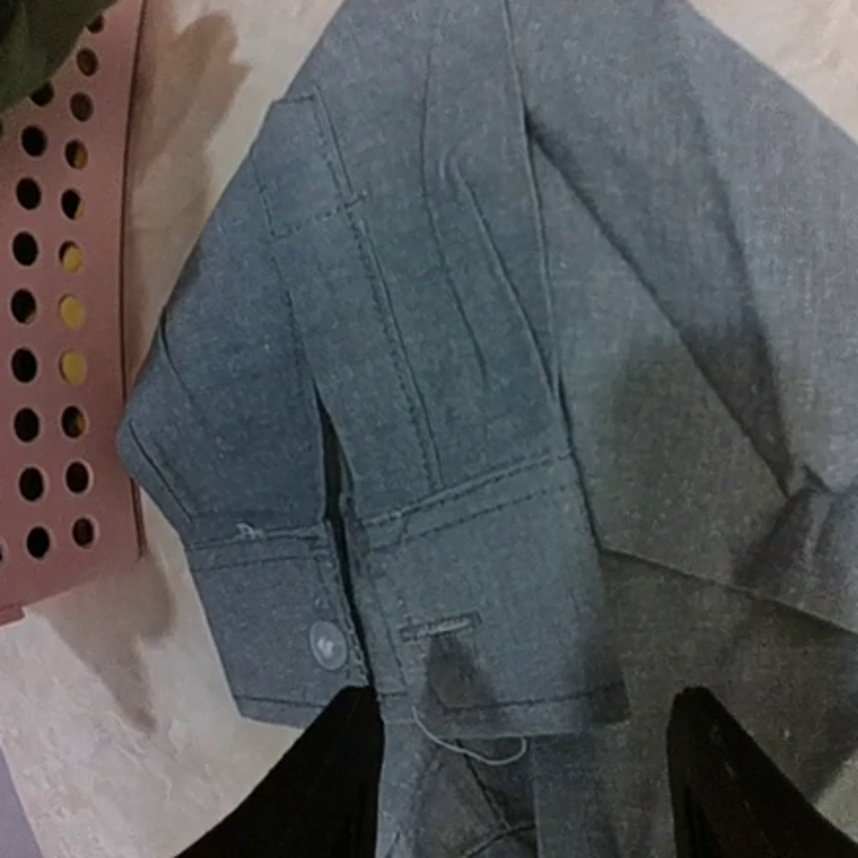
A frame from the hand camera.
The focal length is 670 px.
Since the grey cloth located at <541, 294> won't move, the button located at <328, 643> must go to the right in the image to meet it.
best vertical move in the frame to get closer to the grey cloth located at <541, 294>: up
